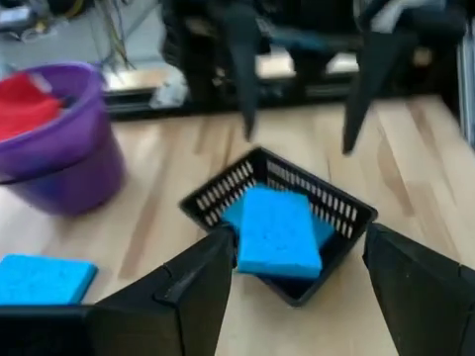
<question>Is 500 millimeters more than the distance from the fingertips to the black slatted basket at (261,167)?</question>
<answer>Yes.</answer>
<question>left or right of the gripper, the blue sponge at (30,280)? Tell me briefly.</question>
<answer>Left, judging by the image.</answer>
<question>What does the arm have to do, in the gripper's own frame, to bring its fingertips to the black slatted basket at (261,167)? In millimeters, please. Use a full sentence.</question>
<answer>Shift 22 millimeters to the left, 49 millimeters down and 233 millimeters forward.</answer>
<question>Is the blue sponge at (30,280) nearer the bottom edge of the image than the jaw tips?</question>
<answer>Yes.</answer>
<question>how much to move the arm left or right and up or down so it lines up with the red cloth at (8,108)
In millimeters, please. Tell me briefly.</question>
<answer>Approximately 281 millimeters to the left and 15 millimeters up.</answer>
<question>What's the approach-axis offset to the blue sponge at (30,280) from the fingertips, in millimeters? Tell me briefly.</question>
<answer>158 millimeters.</answer>
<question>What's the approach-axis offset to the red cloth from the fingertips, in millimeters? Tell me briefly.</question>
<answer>233 millimeters or so.</answer>
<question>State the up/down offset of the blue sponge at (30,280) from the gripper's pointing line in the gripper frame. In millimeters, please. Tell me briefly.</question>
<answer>139 millimeters down in the wrist view.</answer>
